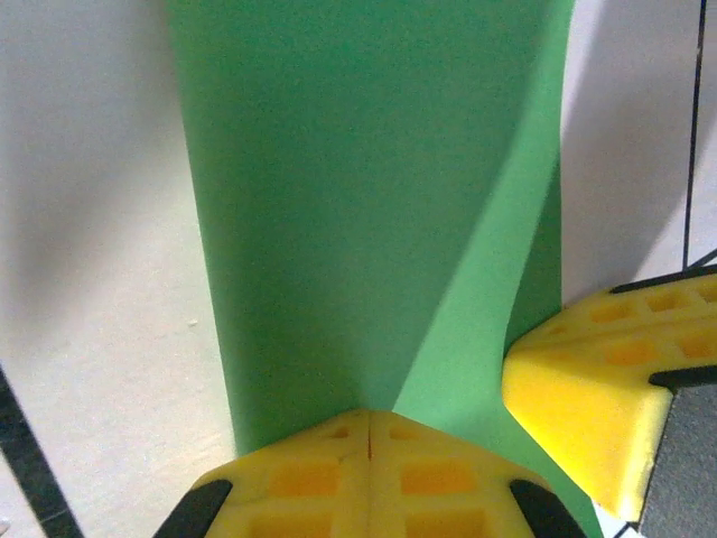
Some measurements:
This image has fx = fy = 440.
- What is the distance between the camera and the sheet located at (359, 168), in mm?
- 83 mm
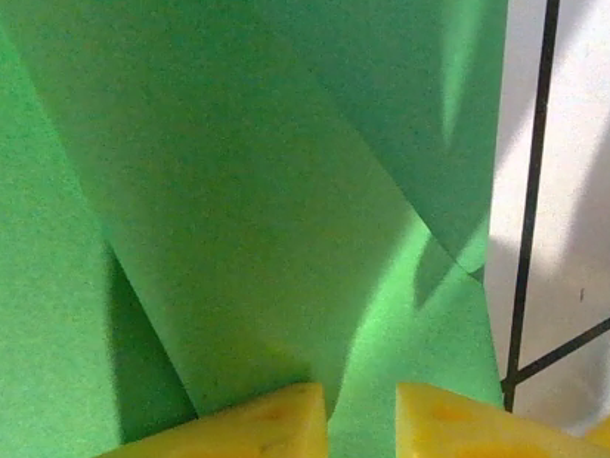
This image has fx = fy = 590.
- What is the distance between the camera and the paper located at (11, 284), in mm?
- 64 mm
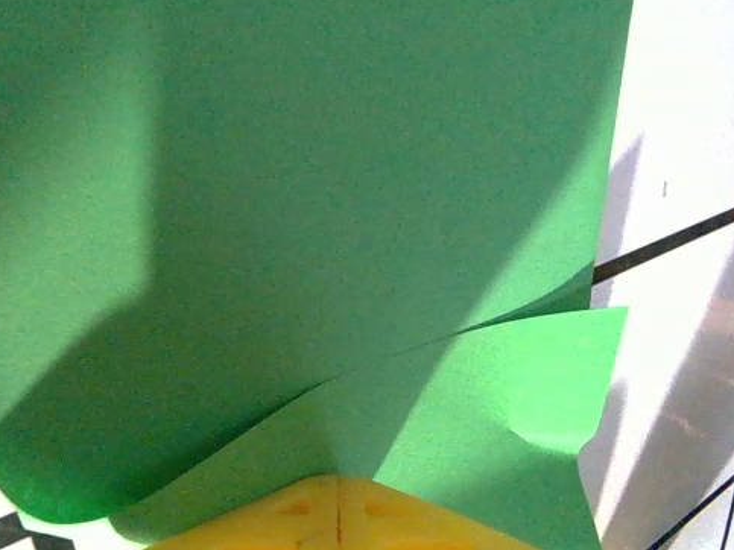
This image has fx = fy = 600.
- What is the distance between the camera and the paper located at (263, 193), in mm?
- 71 mm
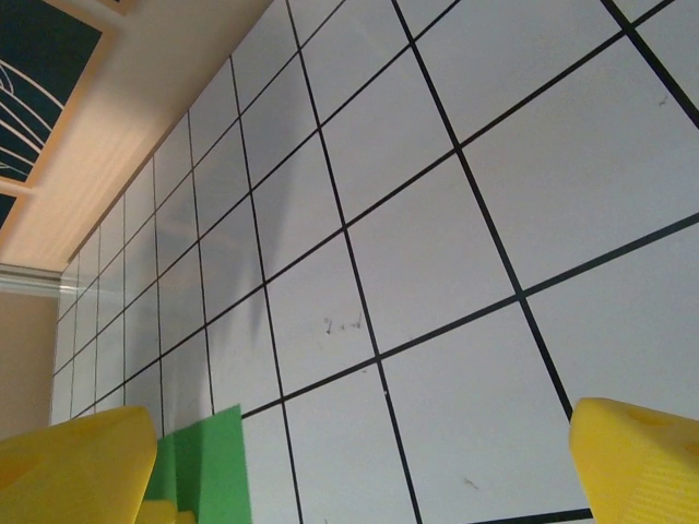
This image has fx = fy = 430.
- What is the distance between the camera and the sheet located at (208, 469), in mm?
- 385 mm
